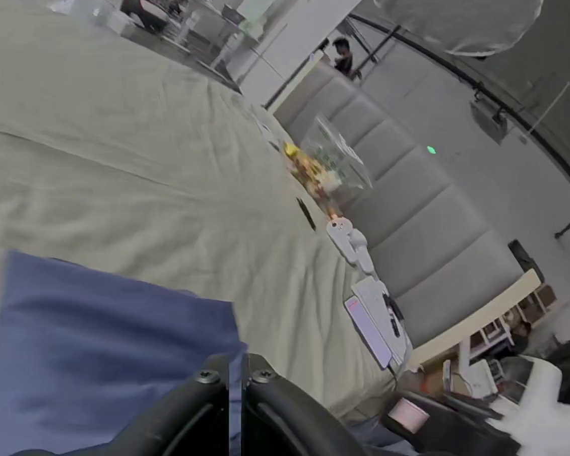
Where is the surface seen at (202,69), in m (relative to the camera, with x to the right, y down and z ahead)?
(-0.979, -2.030, 3.185)

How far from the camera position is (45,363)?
130mm

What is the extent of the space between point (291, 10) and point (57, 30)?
139.10 inches

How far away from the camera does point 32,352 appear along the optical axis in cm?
12.8

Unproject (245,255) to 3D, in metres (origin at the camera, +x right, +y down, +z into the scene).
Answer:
(-0.061, 0.043, 0.437)

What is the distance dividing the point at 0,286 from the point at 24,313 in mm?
35

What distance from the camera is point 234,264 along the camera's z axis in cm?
40.3

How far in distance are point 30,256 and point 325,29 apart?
308.2cm

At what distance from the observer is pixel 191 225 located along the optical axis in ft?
1.276

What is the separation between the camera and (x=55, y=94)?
13.04 inches

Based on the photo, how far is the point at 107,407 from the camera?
0.147 m

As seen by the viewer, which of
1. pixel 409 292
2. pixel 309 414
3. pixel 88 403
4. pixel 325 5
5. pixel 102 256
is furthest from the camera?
pixel 325 5

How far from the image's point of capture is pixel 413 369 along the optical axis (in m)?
0.702

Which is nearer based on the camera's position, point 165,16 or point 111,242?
point 111,242

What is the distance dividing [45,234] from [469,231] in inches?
34.29

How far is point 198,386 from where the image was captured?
76mm

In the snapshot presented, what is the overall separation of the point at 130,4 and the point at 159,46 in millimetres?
817

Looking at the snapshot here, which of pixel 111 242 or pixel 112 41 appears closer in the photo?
pixel 111 242

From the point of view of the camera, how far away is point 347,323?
53.1 centimetres

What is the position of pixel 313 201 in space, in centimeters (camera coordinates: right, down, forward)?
(8.6, -7.9, 85.1)

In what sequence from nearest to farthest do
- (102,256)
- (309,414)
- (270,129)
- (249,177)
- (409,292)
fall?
(309,414), (102,256), (249,177), (409,292), (270,129)

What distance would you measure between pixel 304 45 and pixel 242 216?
284.8 cm

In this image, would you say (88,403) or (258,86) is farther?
(258,86)
